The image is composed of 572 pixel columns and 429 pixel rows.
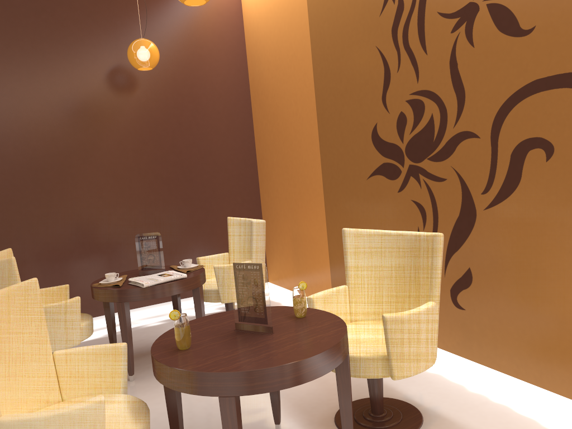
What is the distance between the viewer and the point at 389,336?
2.32 m

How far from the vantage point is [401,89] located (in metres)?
3.41

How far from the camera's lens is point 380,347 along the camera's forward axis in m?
2.50

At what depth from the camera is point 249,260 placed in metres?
2.22

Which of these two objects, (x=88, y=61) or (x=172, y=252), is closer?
(x=88, y=61)

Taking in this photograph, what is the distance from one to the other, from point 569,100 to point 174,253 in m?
4.17

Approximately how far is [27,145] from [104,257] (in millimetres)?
1312

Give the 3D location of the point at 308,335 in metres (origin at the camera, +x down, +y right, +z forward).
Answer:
(0.52, 0.10, 2.13)

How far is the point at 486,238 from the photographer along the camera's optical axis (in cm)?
290

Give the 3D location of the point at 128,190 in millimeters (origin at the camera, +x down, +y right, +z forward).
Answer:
(-251, -1665, 5227)

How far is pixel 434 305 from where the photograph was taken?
8.03 feet

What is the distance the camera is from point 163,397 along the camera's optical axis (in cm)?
323

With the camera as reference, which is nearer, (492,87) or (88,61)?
(492,87)

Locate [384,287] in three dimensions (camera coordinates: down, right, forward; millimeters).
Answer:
(433, 582, 2943)

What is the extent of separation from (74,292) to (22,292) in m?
3.01

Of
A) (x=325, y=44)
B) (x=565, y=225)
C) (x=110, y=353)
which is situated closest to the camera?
(x=110, y=353)

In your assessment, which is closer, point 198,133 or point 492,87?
point 492,87

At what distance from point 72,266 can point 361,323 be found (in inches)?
130

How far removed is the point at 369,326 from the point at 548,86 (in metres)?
1.56

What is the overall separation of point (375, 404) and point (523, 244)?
1.18 m

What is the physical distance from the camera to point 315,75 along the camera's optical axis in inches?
174

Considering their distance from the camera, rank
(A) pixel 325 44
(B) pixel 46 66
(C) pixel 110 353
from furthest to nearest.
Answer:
(B) pixel 46 66, (A) pixel 325 44, (C) pixel 110 353

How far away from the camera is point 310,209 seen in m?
4.82
